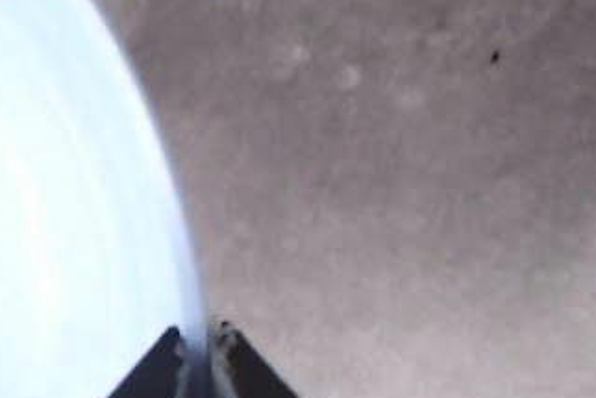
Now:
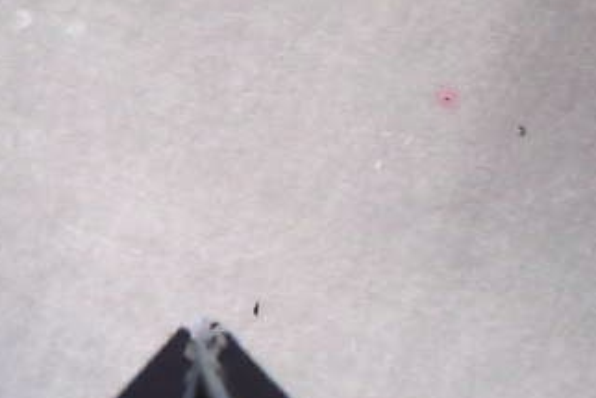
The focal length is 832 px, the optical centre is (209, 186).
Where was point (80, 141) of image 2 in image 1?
[390, 237]
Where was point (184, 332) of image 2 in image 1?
on the gripper
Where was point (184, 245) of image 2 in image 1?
[493, 390]
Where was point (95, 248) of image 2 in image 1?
[384, 366]
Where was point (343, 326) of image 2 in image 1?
out of view
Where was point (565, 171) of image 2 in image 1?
out of view
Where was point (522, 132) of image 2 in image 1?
out of view
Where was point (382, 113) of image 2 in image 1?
out of view
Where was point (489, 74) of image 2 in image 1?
out of view
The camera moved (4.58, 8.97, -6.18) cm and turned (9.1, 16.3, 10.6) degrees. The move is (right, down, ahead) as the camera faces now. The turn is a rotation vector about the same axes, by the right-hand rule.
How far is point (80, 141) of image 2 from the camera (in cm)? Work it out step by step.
Same point in image 1: (390, 237)
Lens distortion: small
Without the rotation = (390, 237) rotated by (-9.1, -16.3, -10.6) degrees = (171, 357)
Disparity in y = 357 - 141 = 216 px
Pixels from centre = 357 - 186 = 171 px
Depth = (focal length × move down - pixels from centre × move ahead) / disparity = (832 × 8.97 - 171 × (-6.18)) / 216 = (7463.04 - (-1056.78)) / 216 = 8519.82 / 216 = 39.4 cm
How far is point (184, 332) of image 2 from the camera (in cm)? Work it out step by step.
Same point in image 1: it moves with the camera, so can't triangulate
Depth by eye ≈ 13.0 cm
